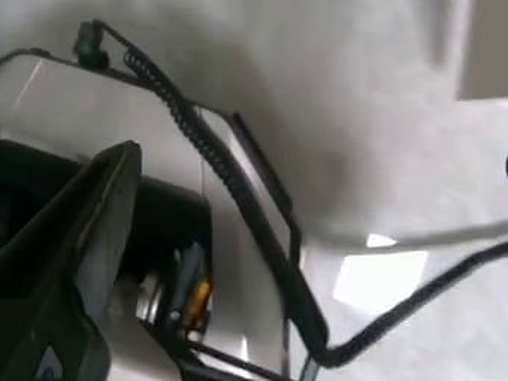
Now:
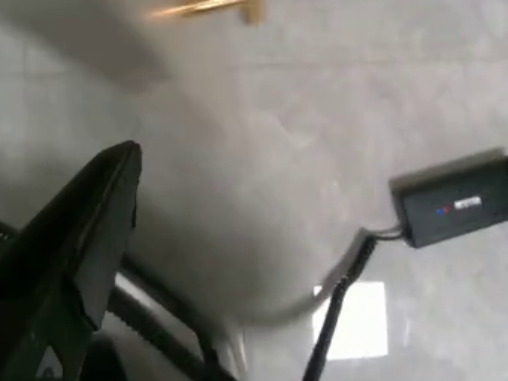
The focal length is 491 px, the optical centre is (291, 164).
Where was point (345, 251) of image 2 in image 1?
[503, 229]
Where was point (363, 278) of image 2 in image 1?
out of view
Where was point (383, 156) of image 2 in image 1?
out of view
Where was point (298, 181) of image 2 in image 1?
[484, 142]
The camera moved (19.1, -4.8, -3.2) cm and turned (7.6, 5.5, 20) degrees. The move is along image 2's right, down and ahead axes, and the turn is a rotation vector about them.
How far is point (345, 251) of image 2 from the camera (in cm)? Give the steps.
Same point in image 1: (503, 229)
Lens distortion: small
With the camera's turn undone = (503, 229) rotated by (-7.6, -5.5, -20) degrees = (473, 224)
Shift in x = 473 − 345 = 128 px
Pixels from centre = 473 − 291 = 182 px
Depth = (focal length × move right − pixels from centre × move ahead) ÷ shift = (491 × 19.1 − 182 × (-3.2)) ÷ 128 = (9378.1 − (-582.4)) ÷ 128 = 9960.5 ÷ 128 = 77.8 cm
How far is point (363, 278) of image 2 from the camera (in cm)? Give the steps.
Same point in image 1: out of view, so can't triangulate
Depth by eye ≈ 77.1 cm
